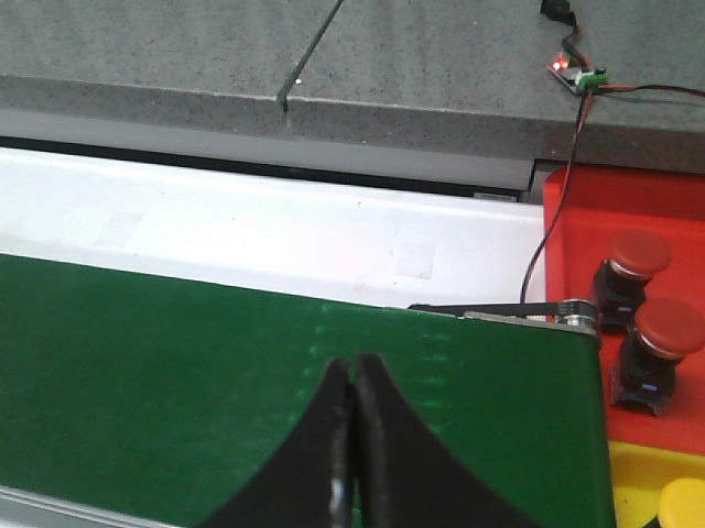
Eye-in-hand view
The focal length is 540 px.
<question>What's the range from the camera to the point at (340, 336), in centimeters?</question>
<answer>About 32.7 cm</answer>
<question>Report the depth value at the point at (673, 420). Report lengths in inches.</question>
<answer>About 13.7 in</answer>
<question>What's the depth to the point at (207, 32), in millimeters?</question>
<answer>About 566 mm</answer>
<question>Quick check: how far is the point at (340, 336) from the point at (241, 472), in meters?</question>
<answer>About 0.093 m</answer>
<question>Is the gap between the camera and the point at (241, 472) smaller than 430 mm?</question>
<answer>Yes</answer>
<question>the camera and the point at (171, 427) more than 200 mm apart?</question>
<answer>Yes</answer>
